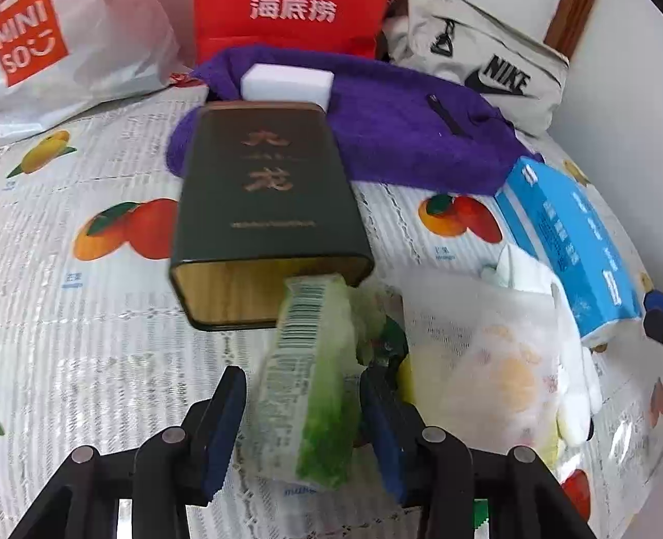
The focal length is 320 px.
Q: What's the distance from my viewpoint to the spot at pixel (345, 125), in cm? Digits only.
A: 27.7
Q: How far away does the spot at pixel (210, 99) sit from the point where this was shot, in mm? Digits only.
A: 216
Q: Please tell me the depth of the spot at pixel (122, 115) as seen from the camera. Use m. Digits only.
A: 0.247
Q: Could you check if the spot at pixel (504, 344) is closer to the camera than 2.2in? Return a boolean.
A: false
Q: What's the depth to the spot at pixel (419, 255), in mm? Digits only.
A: 209
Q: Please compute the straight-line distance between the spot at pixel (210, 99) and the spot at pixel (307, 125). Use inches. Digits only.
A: 4.6
